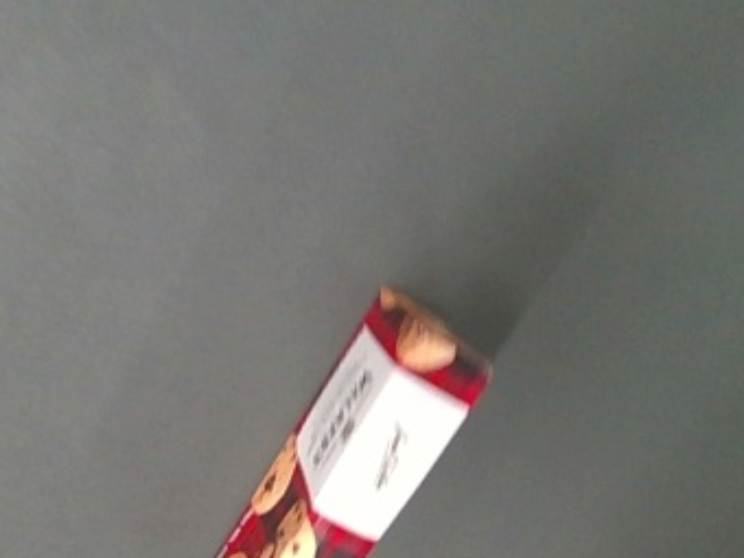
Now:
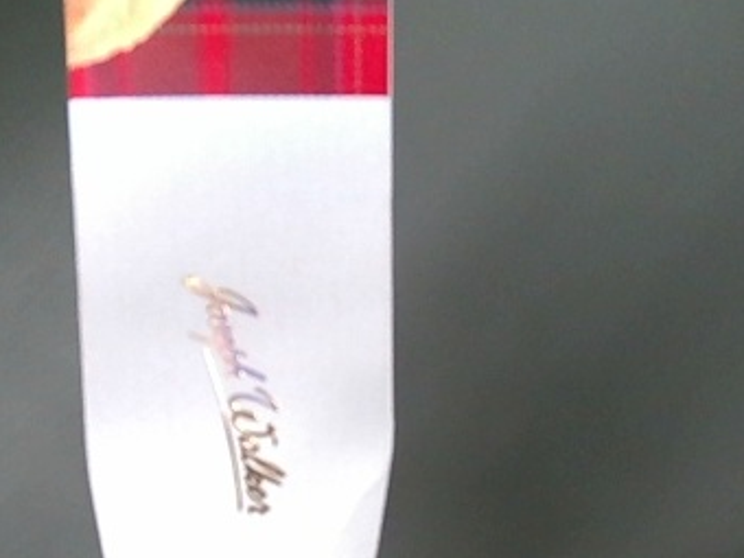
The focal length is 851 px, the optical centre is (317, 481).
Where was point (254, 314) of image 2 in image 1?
moved
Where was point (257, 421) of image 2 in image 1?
moved
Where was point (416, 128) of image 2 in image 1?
out of view
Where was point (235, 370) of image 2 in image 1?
moved
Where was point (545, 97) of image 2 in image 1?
out of view
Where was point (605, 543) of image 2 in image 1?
out of view
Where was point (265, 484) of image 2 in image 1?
moved
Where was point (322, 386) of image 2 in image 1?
out of view
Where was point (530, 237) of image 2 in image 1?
out of view
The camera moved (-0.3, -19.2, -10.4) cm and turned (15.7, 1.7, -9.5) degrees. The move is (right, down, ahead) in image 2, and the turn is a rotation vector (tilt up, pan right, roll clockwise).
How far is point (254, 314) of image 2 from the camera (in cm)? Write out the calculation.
Match in image 1: it moved, so can't triangulate
Estimated depth ≈ 11.2 cm
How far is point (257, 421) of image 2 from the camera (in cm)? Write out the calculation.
Match in image 1: it moved, so can't triangulate
Estimated depth ≈ 11.6 cm
